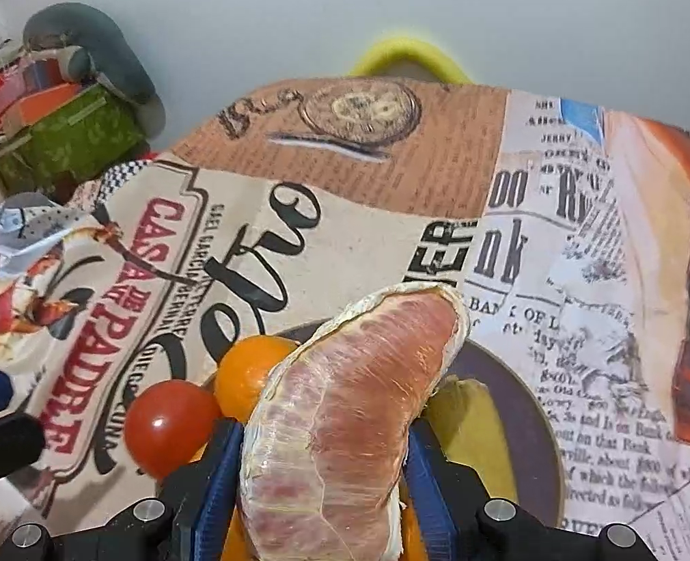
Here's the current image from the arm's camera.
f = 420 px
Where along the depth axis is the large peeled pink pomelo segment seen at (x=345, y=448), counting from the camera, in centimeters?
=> 10.0 centimeters
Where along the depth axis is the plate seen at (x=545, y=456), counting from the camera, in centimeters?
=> 17.1 centimeters
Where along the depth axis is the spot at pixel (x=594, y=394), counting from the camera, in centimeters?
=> 20.2 centimeters
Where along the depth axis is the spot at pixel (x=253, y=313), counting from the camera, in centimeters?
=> 28.2 centimeters
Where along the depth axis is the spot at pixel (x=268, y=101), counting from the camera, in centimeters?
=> 44.5 centimeters
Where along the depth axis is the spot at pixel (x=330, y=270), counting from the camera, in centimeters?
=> 30.8 centimeters
